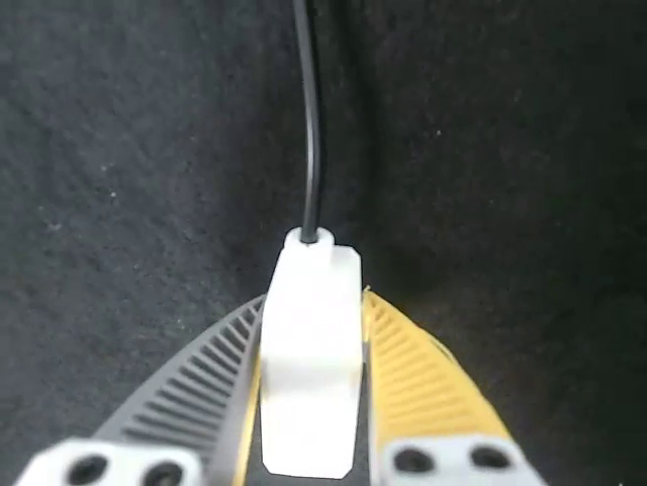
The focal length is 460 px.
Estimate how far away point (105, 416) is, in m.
0.137
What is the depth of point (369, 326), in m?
0.106
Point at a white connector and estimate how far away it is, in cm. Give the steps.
Location: (310, 333)
Endpoints: (260, 353), (361, 353)
Apparent size = 361 - 260 = 101 px
Real size ≈ 2.2 cm
Depth = focal length × real size / apparent size = 460 × 2.2 / 101 = 10.0 cm
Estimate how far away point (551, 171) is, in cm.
10.6
